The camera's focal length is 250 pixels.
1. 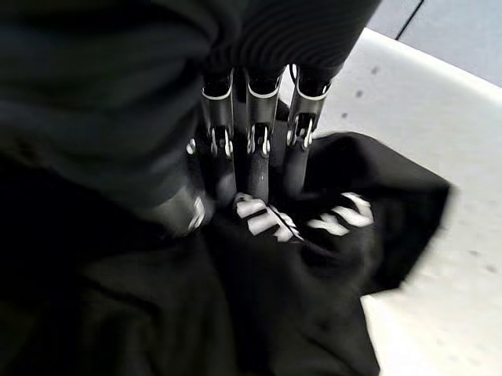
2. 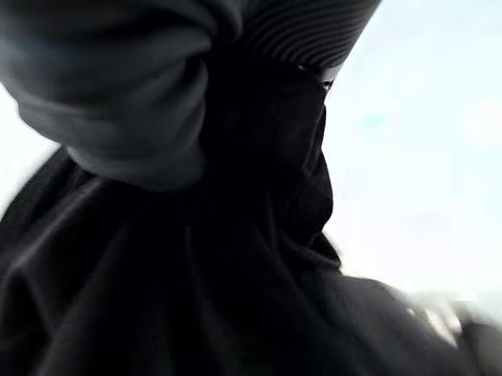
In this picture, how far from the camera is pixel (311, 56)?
~78 mm
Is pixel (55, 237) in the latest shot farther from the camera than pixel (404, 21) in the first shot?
no
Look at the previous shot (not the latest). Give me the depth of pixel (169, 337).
~81 mm
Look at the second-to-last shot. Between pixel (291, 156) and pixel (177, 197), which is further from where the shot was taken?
pixel (291, 156)
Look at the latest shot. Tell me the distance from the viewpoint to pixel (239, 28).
~60 mm
